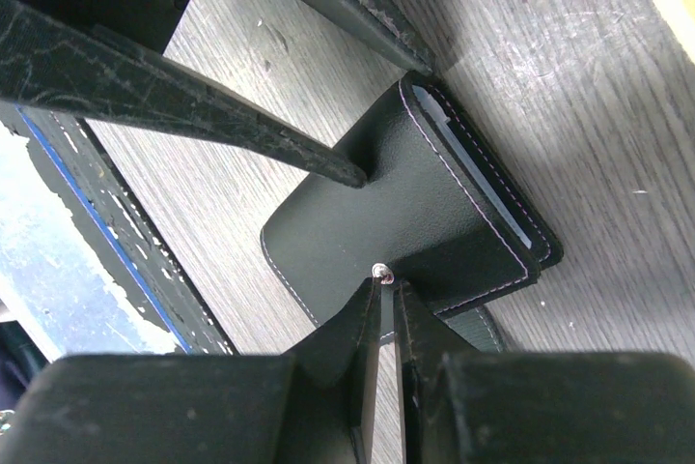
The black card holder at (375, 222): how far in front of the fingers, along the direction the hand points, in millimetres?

12

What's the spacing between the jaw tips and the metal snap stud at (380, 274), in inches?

0.2

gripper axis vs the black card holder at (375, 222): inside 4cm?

yes

